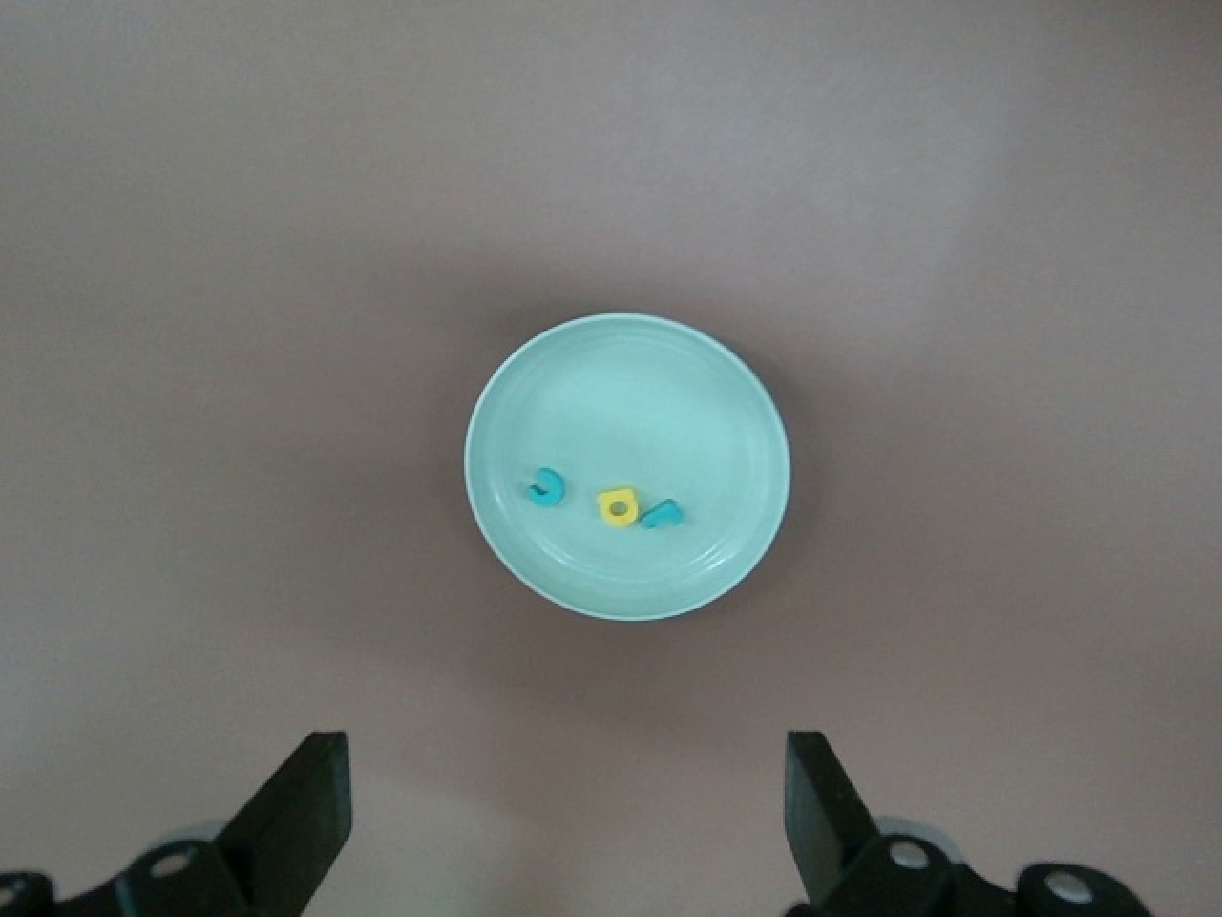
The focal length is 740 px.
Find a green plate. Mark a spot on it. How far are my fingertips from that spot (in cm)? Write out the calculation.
Where the fingertips would meet: pixel (570, 746), depth ≈ 16.4 cm
Green plate: pixel (634, 402), depth ≈ 45.7 cm
Forward = object depth - fingertip depth = 45.7 - 16.4 = 29.3 cm
Right of the fingertips ≈ 2.1 cm
Down from the fingertips ≈ -10.2 cm
Distance = √(forward² + right² + down²) = √(29.3² + 2.1² + (-10.2)²) = 31.1 cm
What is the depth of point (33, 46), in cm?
43.2
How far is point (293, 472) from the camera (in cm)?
50.4
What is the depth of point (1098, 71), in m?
0.379
